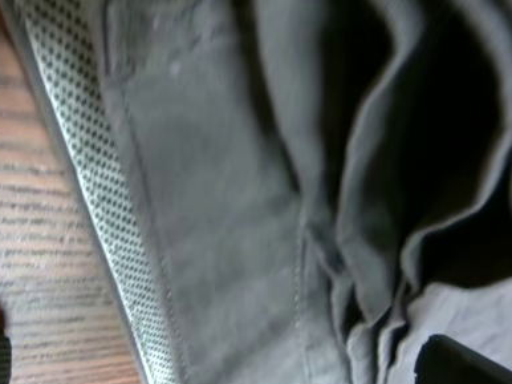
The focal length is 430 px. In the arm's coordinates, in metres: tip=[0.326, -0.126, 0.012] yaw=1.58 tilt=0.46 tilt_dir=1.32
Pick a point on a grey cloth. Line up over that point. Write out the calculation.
Grey cloth: at (372, 108)
Where the gripper would land: (191, 312)
Offset right in the image ≈ 0.039 m
Offset up in the image ≈ 0.048 m
Image right, in the arm's axes = (cos(yaw), sin(yaw)) = (cos(1.58), sin(1.58)) = (-0.009, 1.000)
Image up, in the arm's axes = (-sin(yaw), cos(yaw)) = (-1.000, -0.009)
Move = offset right · image right + offset up · image up = 0.039 · (-0.009, 1.000) + 0.048 · (-1.000, -0.009) = (-0.048, 0.039) m
Target = tip + move = (0.326, -0.126) + (-0.048, 0.039) = (0.278, -0.087) m
Length of the move = √((-0.048)² + 0.039²) = 0.062 m
Lined up already (within 0.02 m)? 0.062 ≥ 0.02, so no
